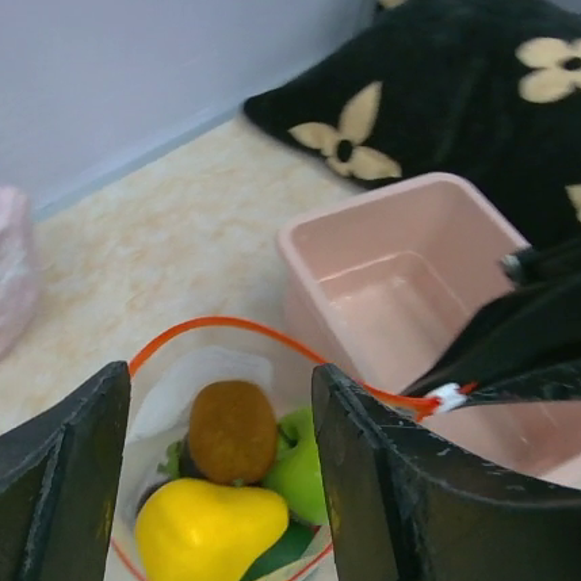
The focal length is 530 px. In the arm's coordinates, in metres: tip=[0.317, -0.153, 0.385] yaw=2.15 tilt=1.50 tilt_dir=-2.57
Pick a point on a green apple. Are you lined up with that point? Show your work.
Green apple: pixel (294, 477)
Where the gripper would land if lowered straight down: (226, 531)
Gap right in the picture ≈ 0.043 m
Gap up in the picture ≈ 0.038 m
Picture right, in the arm's axes = (cos(yaw), sin(yaw)) = (cos(2.15), sin(2.15)) = (-0.547, 0.837)
Picture up, in the arm's axes = (-sin(yaw), cos(yaw)) = (-0.837, -0.547)
Move = gap right × picture right + gap up × picture up = 0.043 × (-0.547, 0.837) + 0.038 × (-0.837, -0.547) = (-0.055, 0.015) m
Goal = tip + move = (0.317, -0.153) + (-0.055, 0.015) = (0.262, -0.138) m
Length of the move = √((-0.055)² + 0.015²) = 0.057 m
Lined up (within 0.02 m)? 0.057 ≥ 0.02, so no
